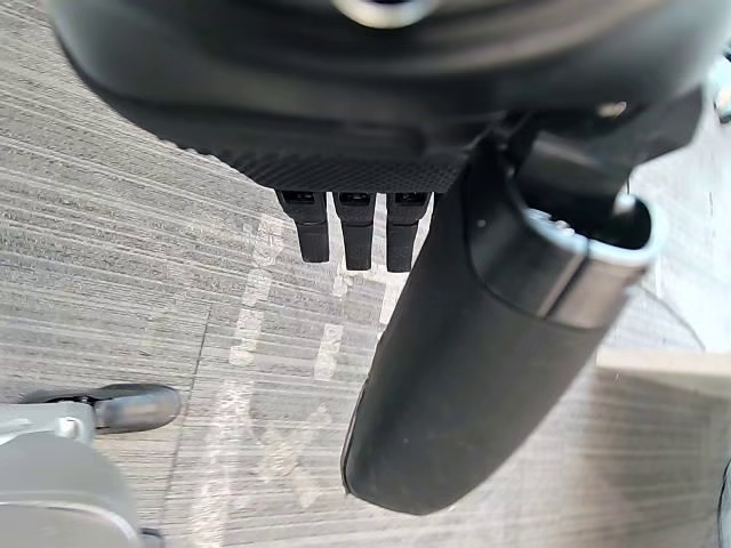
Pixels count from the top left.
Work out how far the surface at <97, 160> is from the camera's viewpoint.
around 0.502 meters
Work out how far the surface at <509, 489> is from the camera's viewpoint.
around 0.873 meters
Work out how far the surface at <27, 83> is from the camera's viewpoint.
around 0.466 meters
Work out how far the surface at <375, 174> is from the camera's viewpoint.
around 0.076 meters
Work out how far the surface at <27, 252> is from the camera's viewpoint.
around 0.456 meters
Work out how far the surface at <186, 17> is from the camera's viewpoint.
around 0.038 meters
